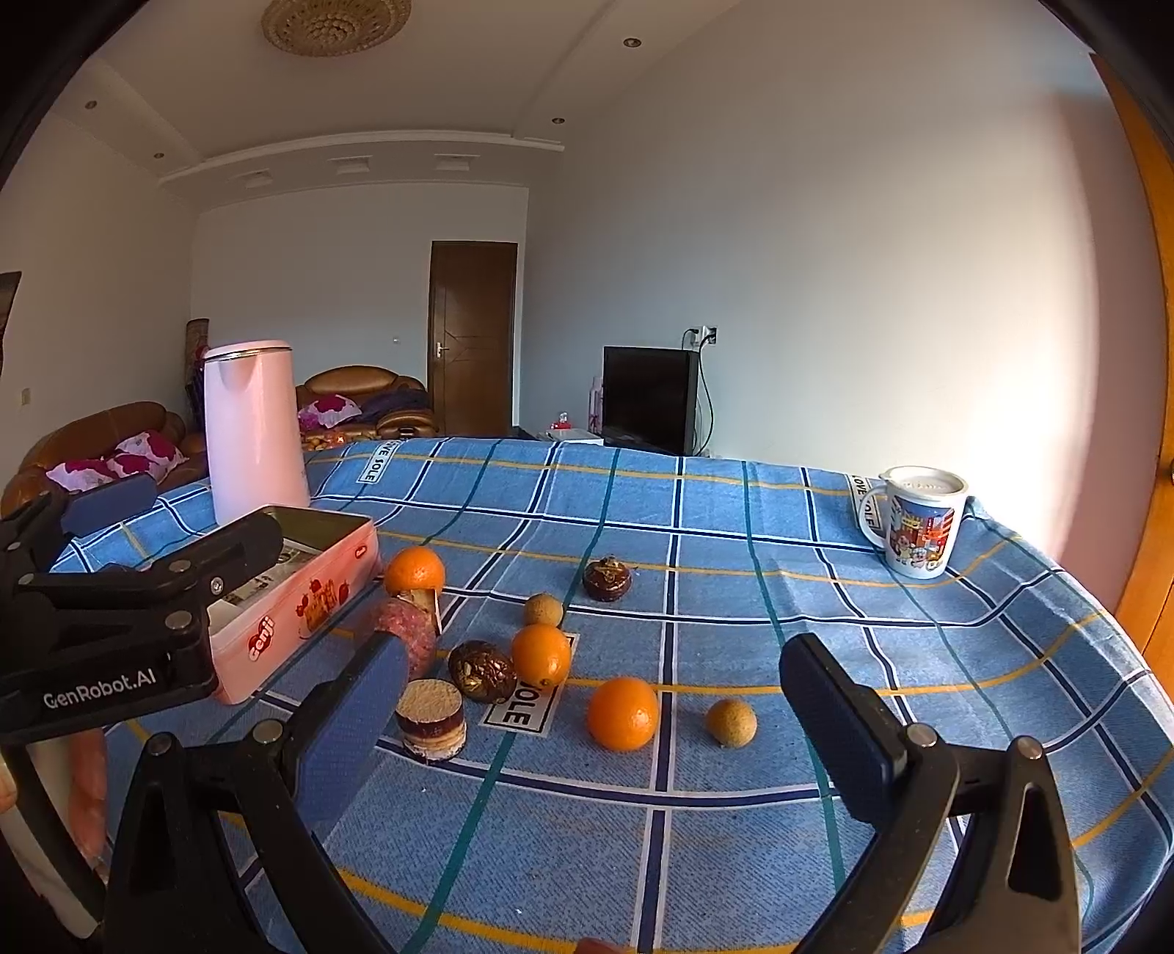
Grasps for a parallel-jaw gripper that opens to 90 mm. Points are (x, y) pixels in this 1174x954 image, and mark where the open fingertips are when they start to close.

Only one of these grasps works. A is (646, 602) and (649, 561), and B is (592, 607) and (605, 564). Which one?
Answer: B

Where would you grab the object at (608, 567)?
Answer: [[562, 580], [650, 589]]

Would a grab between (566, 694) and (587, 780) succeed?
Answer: No

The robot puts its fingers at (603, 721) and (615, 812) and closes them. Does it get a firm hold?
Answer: No

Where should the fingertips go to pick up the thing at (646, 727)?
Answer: [[566, 721], [676, 732]]

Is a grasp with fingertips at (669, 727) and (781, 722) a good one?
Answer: Yes

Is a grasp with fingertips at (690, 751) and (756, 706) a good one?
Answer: Yes

